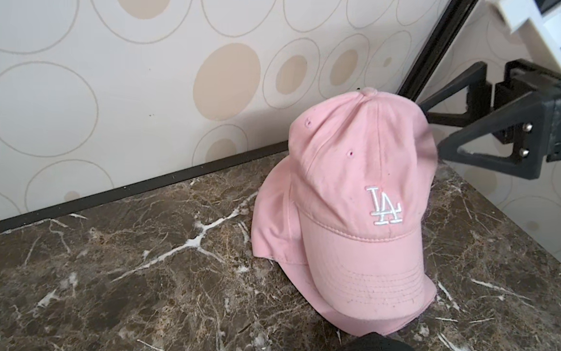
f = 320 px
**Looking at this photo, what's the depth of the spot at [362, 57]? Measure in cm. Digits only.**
60.0

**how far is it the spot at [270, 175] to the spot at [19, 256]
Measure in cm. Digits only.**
30.4

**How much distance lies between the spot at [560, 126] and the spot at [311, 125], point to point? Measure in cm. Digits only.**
20.0

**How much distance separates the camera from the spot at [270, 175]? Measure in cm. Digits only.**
44.2

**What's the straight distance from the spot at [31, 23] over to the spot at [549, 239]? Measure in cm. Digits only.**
79.5

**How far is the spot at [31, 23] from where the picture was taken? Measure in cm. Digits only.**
27.9

